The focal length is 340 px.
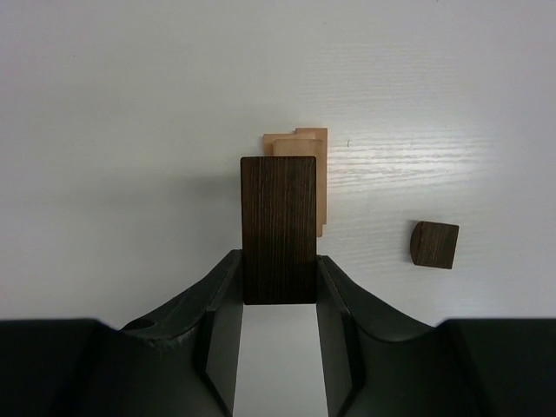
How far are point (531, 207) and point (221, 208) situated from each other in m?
0.254

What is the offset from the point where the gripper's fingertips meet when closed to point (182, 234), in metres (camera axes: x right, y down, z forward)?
(-0.083, -0.003, 0.138)

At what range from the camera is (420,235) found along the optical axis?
10.49 inches

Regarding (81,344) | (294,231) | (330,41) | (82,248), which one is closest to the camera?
(81,344)

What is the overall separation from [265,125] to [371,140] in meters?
0.086

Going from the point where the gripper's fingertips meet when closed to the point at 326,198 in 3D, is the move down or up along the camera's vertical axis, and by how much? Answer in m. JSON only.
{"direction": "up", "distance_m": 0.033}

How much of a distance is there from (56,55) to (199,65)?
118mm

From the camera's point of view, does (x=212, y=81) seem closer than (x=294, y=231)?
No

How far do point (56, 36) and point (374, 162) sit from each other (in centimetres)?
27.9

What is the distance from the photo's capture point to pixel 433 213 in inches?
11.00

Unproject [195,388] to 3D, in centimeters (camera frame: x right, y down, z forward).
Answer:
(-1.7, 3.4, 6.6)

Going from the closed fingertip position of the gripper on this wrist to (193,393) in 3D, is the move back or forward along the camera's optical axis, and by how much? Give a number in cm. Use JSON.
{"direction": "back", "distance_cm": 8.4}

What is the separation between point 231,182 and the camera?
28.2 cm

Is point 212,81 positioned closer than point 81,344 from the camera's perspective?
No

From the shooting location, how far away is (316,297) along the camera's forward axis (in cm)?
13.8

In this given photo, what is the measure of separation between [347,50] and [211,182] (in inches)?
5.96

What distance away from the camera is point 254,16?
27.0cm

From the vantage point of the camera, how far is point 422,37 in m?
0.268

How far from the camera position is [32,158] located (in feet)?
0.934

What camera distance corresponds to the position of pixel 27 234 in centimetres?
29.1

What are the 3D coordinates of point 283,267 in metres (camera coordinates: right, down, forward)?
(0.000, 0.022, 0.136)

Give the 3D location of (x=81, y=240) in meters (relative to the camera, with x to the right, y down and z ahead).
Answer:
(-0.174, 0.023, 0.290)

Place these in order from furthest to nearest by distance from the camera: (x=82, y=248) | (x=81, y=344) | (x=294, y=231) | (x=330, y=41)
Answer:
(x=82, y=248)
(x=330, y=41)
(x=294, y=231)
(x=81, y=344)

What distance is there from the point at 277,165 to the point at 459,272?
0.223m

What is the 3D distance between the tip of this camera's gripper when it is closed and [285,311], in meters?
0.154

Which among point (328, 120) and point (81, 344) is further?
point (328, 120)

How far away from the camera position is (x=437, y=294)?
0.285m
